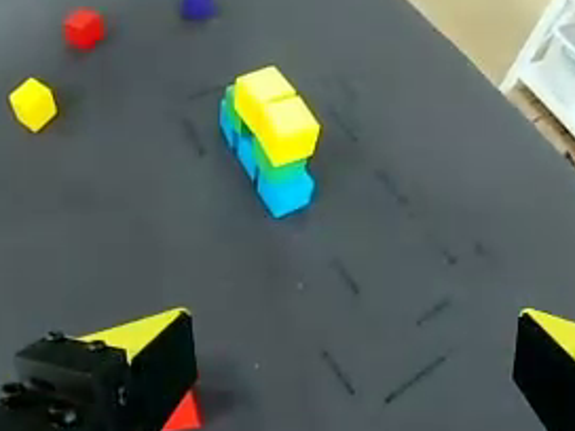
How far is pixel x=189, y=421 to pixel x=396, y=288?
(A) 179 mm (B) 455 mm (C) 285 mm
(A)
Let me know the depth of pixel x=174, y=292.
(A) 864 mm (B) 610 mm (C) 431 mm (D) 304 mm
(D)
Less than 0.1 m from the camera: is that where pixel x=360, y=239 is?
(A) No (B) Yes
(A)
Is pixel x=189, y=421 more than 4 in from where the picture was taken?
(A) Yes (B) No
(A)
